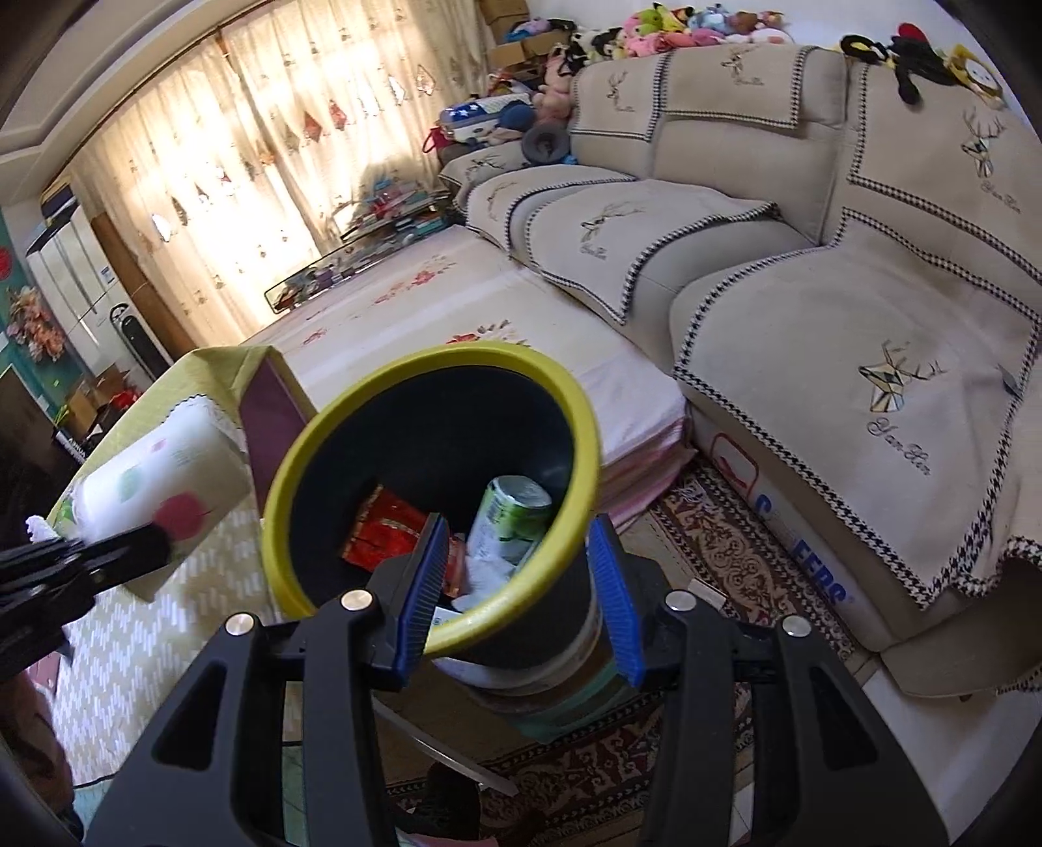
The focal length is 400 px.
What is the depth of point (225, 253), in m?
1.95
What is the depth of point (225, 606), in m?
0.17
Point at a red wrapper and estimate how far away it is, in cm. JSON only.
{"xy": [389, 528], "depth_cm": 31.8}
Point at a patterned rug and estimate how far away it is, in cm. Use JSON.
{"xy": [605, 763], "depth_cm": 52.6}
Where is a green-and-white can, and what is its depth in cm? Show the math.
Location: (512, 518)
Edge pixels: (498, 557), (527, 478)
Apparent span = sqrt((527 - 498)**2 + (557 - 478)**2) = 84 px
Actual span ~ 7.5 cm
Depth = focal length * actual span / apparent span = 400 * 7.5 / 84 = 35.7 cm
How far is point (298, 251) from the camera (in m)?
2.23
